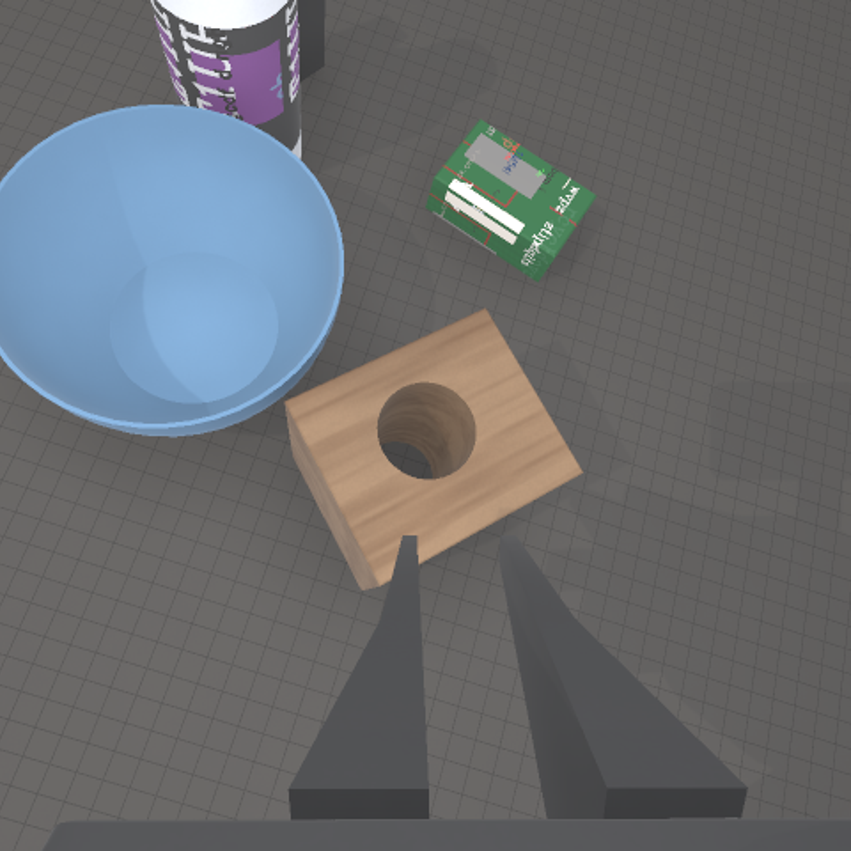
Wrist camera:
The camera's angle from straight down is 17°.
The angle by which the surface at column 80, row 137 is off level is 87°.
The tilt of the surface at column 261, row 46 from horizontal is 90°.
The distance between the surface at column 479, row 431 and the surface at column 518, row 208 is 11.9 cm.
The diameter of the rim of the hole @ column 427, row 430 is 2.8 cm.
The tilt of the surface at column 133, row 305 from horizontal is 0°.
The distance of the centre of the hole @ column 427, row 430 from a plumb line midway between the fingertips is 3.5 cm.
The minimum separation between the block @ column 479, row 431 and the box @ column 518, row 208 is 6.2 cm.
